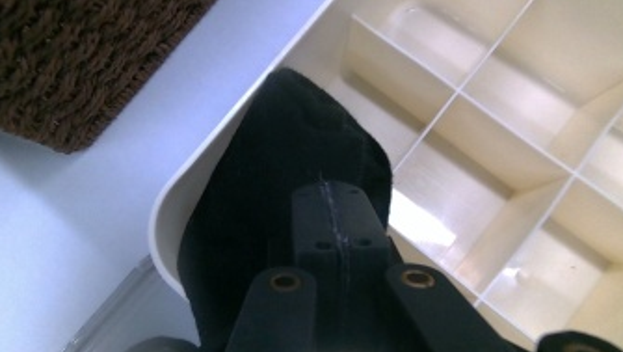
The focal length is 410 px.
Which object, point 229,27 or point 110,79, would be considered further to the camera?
point 229,27

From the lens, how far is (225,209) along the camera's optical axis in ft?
0.392

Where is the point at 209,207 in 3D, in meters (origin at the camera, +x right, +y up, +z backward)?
(-0.033, -0.010, -0.129)

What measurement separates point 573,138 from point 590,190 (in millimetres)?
38

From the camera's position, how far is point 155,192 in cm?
21.8

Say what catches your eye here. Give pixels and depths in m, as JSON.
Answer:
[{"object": "black cloth", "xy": [268, 164], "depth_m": 0.112}]

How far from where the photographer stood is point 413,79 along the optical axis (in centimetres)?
19.0

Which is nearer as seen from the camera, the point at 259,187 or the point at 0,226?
the point at 259,187

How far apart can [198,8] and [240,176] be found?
148 millimetres

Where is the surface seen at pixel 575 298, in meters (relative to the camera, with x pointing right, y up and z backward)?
(0.130, -0.061, -0.204)

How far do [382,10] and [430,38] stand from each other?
0.034 meters

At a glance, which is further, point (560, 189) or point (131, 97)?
point (131, 97)

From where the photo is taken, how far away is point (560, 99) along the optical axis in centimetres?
22.1

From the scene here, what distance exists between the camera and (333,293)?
79 mm

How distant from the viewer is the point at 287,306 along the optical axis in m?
0.062

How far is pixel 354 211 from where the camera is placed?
9.2 cm

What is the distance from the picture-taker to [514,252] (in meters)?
0.163

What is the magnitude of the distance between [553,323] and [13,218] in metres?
0.291
